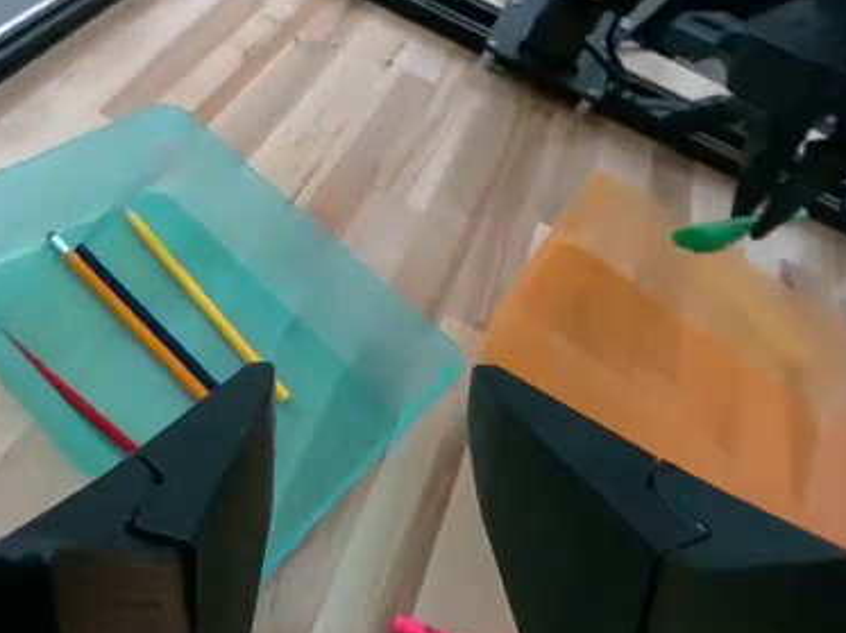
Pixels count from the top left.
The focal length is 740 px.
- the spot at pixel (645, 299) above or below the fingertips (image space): Above.
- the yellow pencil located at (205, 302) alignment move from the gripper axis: 8.3 cm to the left and 12.0 cm down.
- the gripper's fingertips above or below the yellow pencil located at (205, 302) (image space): Below.
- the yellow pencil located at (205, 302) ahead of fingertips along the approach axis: 33.2 cm.
